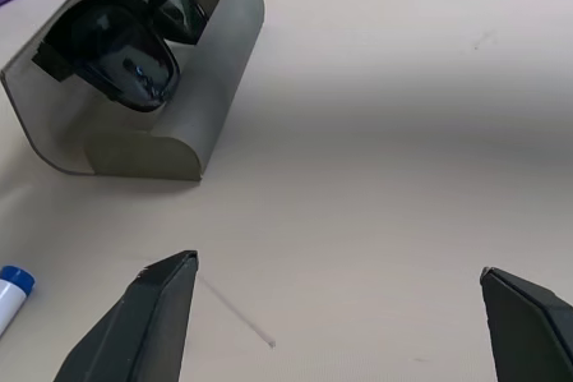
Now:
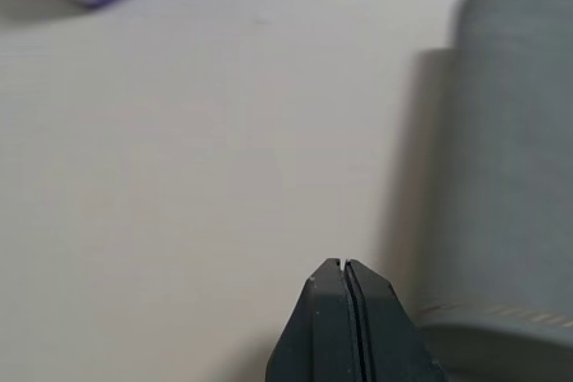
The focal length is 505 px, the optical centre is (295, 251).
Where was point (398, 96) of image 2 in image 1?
hidden
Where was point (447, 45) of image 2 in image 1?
hidden
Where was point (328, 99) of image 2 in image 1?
hidden
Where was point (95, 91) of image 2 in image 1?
out of view
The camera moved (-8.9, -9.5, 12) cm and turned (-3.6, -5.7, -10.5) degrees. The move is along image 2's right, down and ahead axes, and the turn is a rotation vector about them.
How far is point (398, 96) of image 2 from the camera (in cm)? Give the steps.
Same point in image 1: hidden, so can't triangulate
Depth ≈ 20.0 cm
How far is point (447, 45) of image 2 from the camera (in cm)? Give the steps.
Same point in image 1: hidden, so can't triangulate
Depth ≈ 22.1 cm
